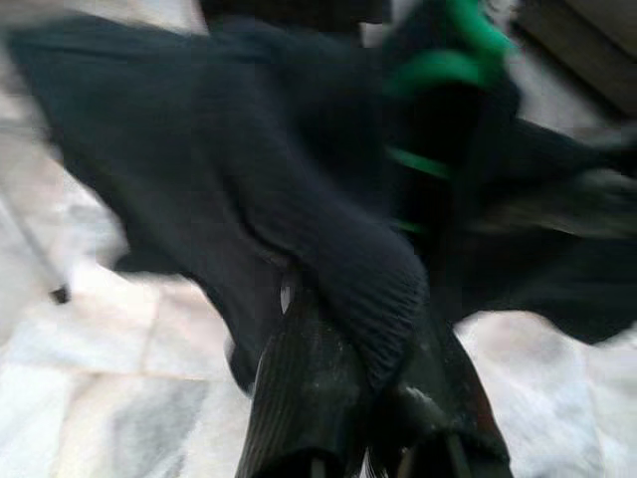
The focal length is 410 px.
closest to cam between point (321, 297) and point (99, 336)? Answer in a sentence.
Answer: Comparing point (321, 297) and point (99, 336), the smaller distance from the camera belongs to point (321, 297).
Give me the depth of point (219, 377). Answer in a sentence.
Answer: From the viewpoint of this photo, point (219, 377) is 30.3in away.
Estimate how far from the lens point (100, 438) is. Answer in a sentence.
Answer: Looking through the camera, point (100, 438) is about 28.1in away.
